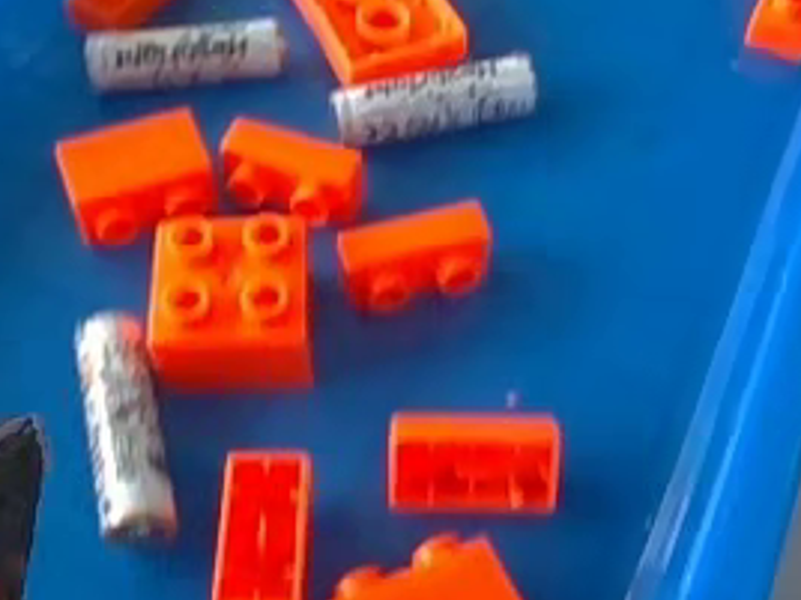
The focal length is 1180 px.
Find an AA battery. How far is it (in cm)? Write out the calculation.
Pixel: (219, 52)
Edge pixels: (88, 64), (285, 46)
Apparent size = sqrt((285 - 88)^2 + (64 - 46)^2) = 198 px
Real size: about 4.3 cm
Distance = focal length * real size / apparent size = 1180 * 4.3 / 198 = 25.6 cm
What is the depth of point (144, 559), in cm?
20.6
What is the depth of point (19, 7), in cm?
28.0
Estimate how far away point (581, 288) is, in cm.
23.2
